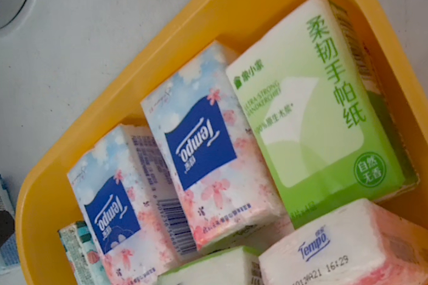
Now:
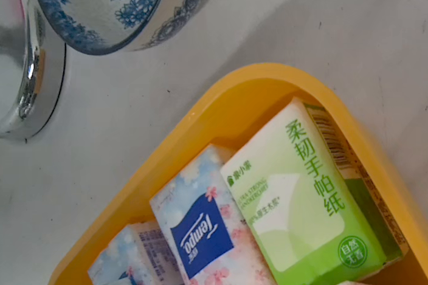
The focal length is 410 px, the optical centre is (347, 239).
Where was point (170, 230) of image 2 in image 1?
[164, 135]
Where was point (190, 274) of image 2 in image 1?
[185, 185]
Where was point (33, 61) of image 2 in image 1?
out of view
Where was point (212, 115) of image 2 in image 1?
[220, 6]
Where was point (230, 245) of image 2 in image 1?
[233, 155]
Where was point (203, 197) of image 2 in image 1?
[204, 100]
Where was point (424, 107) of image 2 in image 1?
out of view
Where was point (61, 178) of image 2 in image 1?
[33, 80]
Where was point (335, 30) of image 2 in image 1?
out of view
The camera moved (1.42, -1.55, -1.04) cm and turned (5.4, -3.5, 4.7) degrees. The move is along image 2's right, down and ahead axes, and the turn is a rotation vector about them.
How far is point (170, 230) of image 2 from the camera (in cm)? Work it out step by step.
Match in image 1: (164, 135)
Lens distortion: small, but non-square pixels can throw off triangulation
Depth ≈ 20.7 cm
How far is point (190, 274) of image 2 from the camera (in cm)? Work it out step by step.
Match in image 1: (185, 185)
Lens distortion: small, but non-square pixels can throw off triangulation
Depth ≈ 20.0 cm
